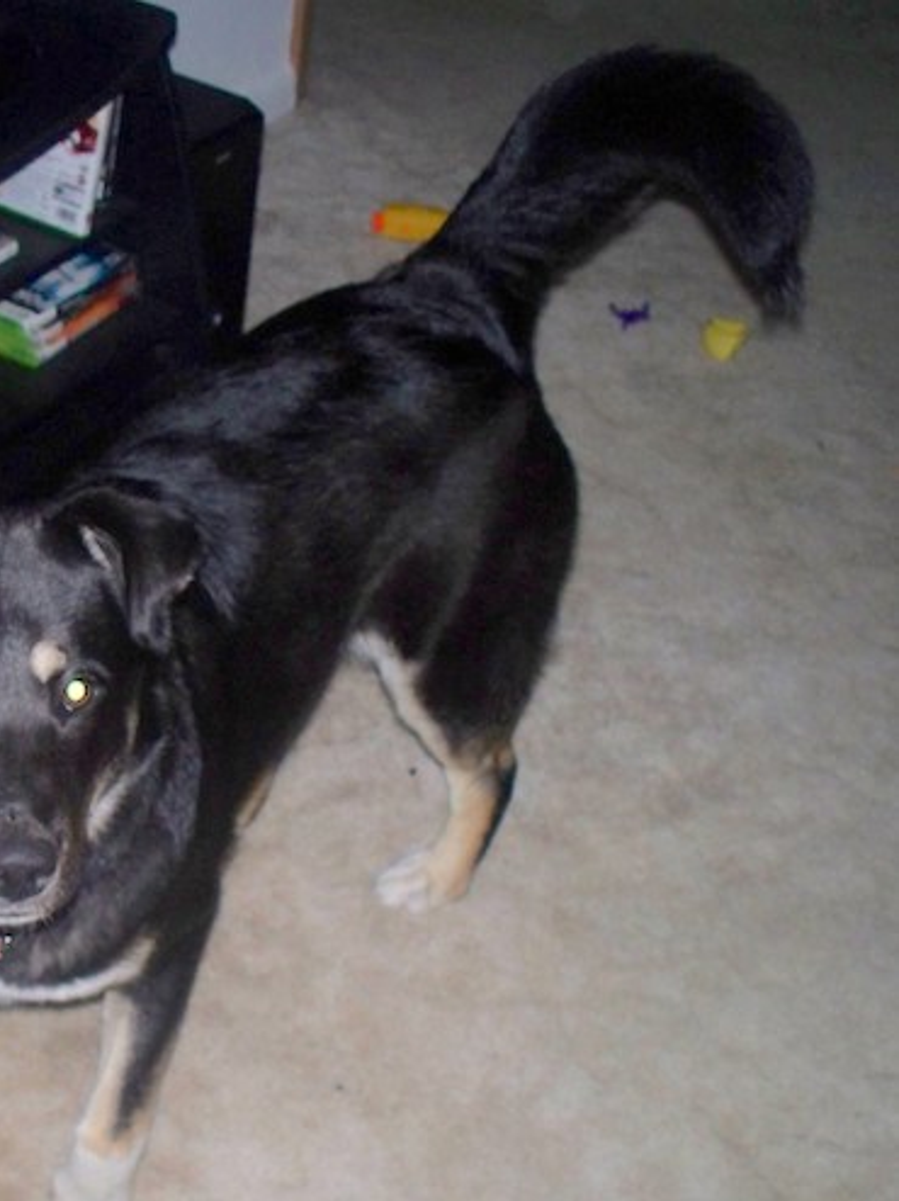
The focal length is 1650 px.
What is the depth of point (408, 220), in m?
3.746
